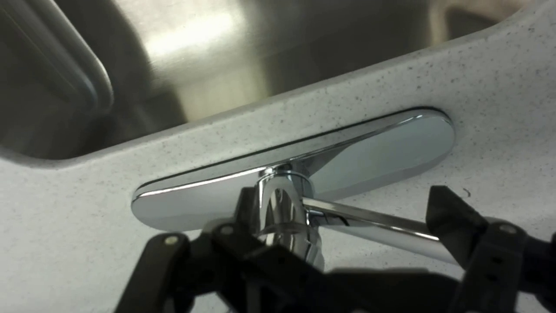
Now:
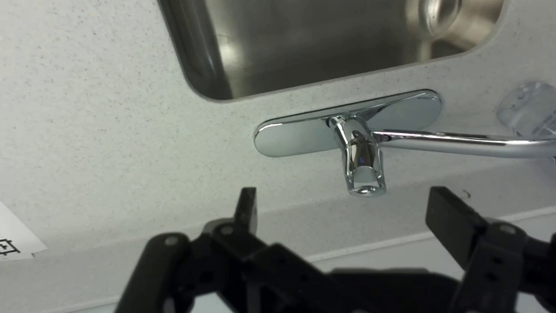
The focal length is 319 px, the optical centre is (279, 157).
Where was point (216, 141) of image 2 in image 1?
[81, 217]
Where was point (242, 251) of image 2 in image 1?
on the gripper
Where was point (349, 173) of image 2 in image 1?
out of view
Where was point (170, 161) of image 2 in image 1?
[31, 244]
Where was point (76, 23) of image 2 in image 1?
out of view
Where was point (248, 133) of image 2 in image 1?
[124, 203]
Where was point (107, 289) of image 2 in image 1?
out of view
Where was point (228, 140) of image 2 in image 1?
[98, 214]
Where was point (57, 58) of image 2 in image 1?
out of view
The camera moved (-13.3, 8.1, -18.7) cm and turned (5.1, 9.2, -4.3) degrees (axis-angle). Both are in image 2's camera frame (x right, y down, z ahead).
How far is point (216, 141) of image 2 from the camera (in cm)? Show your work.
In image 1: (81, 217)
Lens distortion: small
Without the rotation = (81, 217) rotated by (-5.1, -9.2, 4.3) degrees = (-10, 237)
Shift in x = -10 - 216 = -226 px
Pixels from centre = -10 - 279 = -289 px
Depth = (focal length * move right - pixels from centre * move ahead) / shift = (319 * (-13.3) - (-289) * (-18.7)) / (-226) = (-4242.7 - 5404.3) / (-226) = -9647 / (-226) = 42.7 cm
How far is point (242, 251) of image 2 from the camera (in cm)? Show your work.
In image 1: it moves with the camera, so can't triangulate
Depth ~ 10.1 cm
